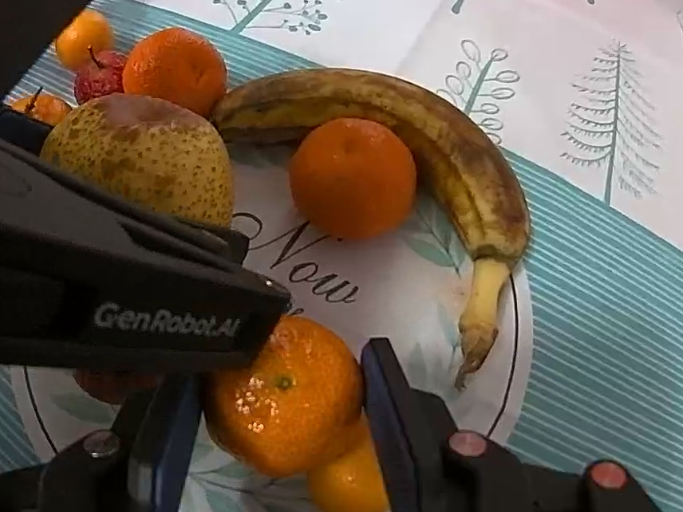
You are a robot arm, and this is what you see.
Turning the camera which way, left or right, would fail to move the red apple near [96, 79] toward the centre of the frame?
Answer:
right
If the camera had to dodge the banana near [464, 169], which way should it dodge, left or right?
Answer:
left
If the photo is trimmed a little at a time from the bottom, which of the red apple near [96, 79] or the mandarin near [353, 176] gets cut off first?
Answer:
the mandarin
A tight bounding box around the mandarin near [353, 176] must grow to also include the banana near [464, 169]. Which side edge has to be pushed outward, the right or left one?
Answer:
right
If this photo were flipped top-to-bottom, would the red apple near [96, 79] be to the right or left of the mandarin near [353, 176]?
Answer:
left
